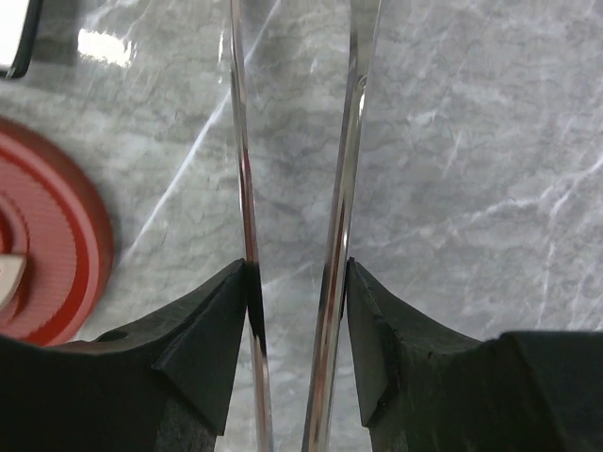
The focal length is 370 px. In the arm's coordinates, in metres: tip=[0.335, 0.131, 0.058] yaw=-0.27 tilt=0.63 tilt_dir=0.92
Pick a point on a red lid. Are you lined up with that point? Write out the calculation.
Red lid: at (55, 223)
Going straight down, the gripper lands at: (275, 232)
Offset right in the image ≈ -0.095 m
Offset up in the image ≈ 0.017 m
Image right, in the arm's axes = (cos(yaw), sin(yaw)) = (cos(-0.27), sin(-0.27)) = (0.964, -0.267)
Image up, in the arm's axes = (-sin(yaw), cos(yaw)) = (0.267, 0.964)
Move = offset right × image right + offset up × image up = -0.095 × (0.964, -0.267) + 0.017 × (0.267, 0.964) = (-0.087, 0.042) m
Goal = tip + move = (0.335, 0.131) + (-0.087, 0.042) = (0.248, 0.173) m
Length of the move = √((-0.087)² + 0.042²) = 0.097 m
Lined up (within 0.02 m)? 0.097 ≥ 0.02, so no
